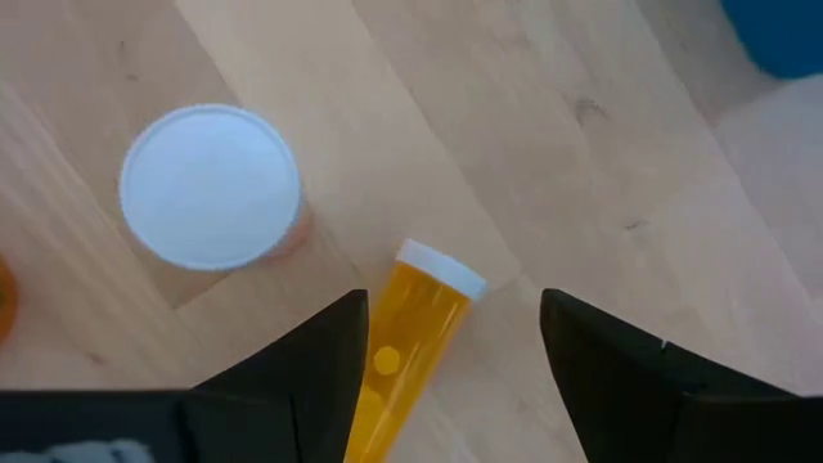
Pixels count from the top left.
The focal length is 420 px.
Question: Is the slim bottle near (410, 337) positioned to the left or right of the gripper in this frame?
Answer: left

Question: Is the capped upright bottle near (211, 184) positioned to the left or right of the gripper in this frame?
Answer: left

